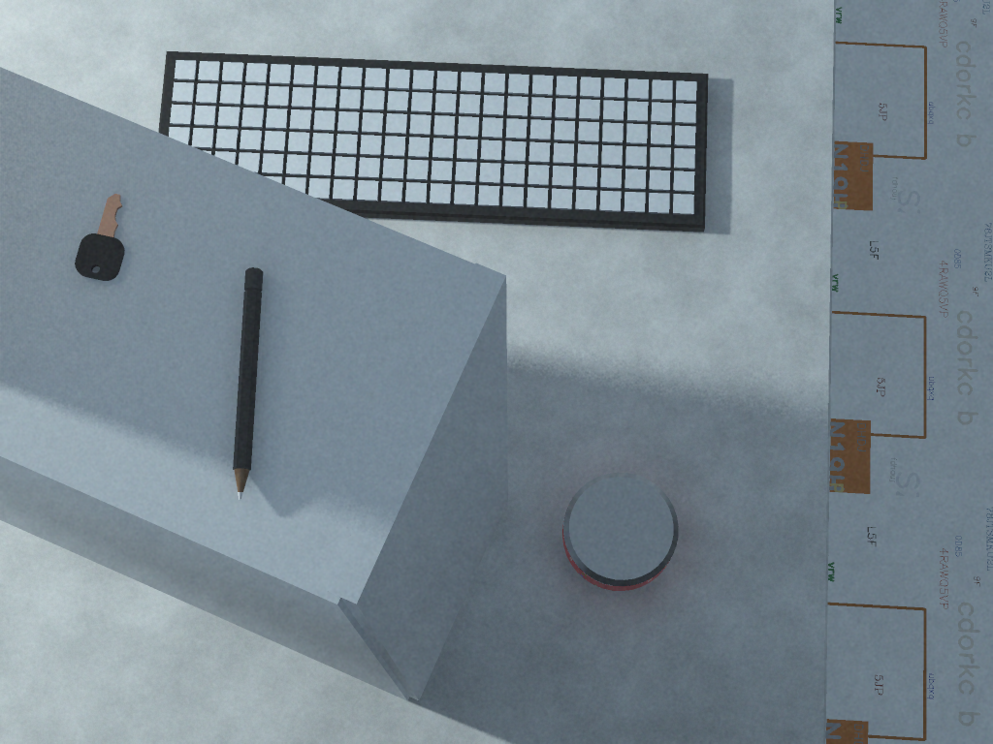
(1) What's the depth to the keyboard at pixel (x=454, y=137)?
A: 3.02 metres B: 1.46 metres
Solution: B: 1.46 metres
(2) At what distance from the camera does the key at pixel (x=102, y=246) appear?
A: 1.41 metres B: 2.35 metres C: 0.85 metres D: 0.51 metres
Solution: C: 0.85 metres
(3) please estimate depth for the pencil at pixel (x=247, y=377)
A: 2.11 metres B: 0.83 metres C: 1.32 metres D: 3.37 metres
Solution: B: 0.83 metres
(4) What's the distance to the can at pixel (x=620, y=531) from the camera position?
A: 1.36 metres B: 2.02 metres
Solution: A: 1.36 metres
(5) Along the viewing direction, how far away is pixel (x=489, y=514)?
A: 0.68 metres B: 1.29 metres
Solution: B: 1.29 metres
(6) What distance is pixel (x=163, y=200) from the camera at?
A: 0.46 metres B: 0.86 metres C: 0.25 metres
Solution: B: 0.86 metres
